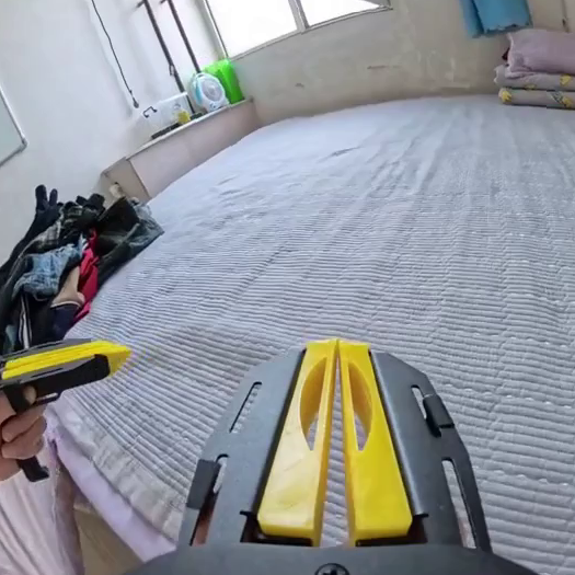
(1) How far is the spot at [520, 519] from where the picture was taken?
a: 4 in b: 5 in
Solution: b: 5 in
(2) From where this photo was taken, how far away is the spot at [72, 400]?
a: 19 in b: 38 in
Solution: a: 19 in
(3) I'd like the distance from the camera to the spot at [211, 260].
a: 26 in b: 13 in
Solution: a: 26 in
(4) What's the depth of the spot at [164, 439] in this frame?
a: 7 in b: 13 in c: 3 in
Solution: b: 13 in
